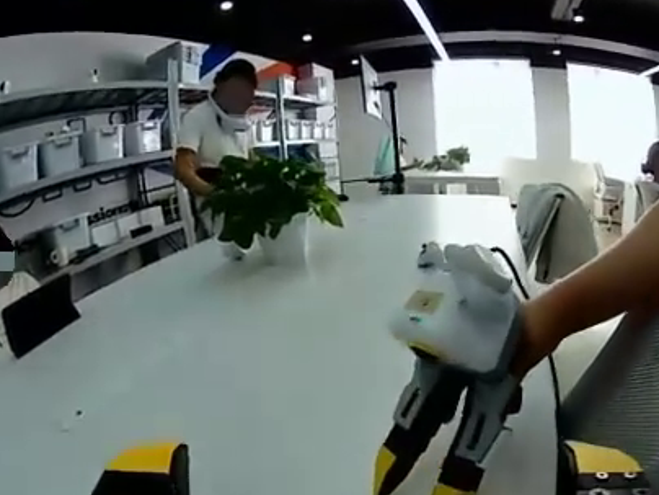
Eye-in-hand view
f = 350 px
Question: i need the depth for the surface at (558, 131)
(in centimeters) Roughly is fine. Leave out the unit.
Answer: 453

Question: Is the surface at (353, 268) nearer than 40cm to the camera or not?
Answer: No

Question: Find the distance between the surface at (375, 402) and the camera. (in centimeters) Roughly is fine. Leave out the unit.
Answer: 35

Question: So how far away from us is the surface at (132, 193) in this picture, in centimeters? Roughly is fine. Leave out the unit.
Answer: 264

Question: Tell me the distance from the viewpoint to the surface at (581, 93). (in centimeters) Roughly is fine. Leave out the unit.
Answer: 418

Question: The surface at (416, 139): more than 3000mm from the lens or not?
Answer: Yes

